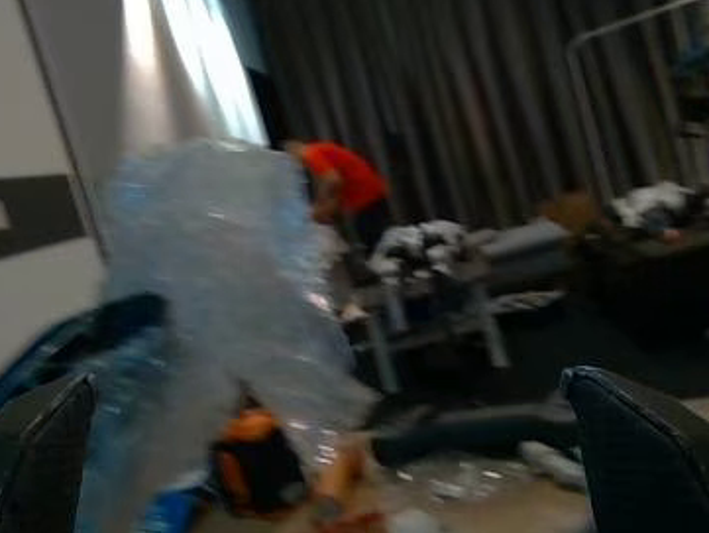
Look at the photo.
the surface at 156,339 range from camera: 9.0 in
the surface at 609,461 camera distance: 3.9 in
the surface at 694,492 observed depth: 3.2 in
